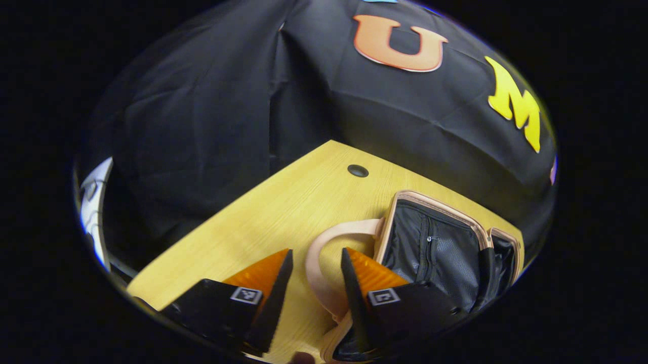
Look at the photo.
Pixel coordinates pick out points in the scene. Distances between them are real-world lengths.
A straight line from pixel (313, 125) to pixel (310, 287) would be 18.7 inches long.
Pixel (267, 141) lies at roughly 19.9 inches from the camera.
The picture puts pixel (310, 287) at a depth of 5.3 inches.
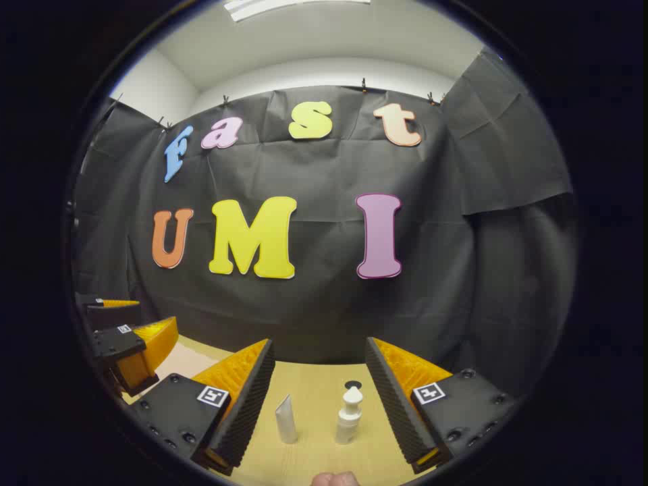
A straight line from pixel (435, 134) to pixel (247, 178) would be 29.8 inches long.
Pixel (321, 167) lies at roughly 28.7 inches from the camera.
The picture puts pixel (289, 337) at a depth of 27.7 inches.
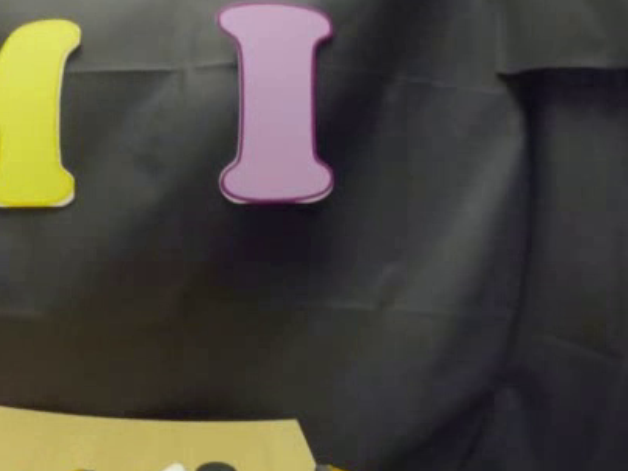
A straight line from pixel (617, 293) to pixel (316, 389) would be 19.2 inches long.
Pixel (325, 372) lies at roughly 29.6 inches from the camera.
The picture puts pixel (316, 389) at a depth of 29.8 inches.
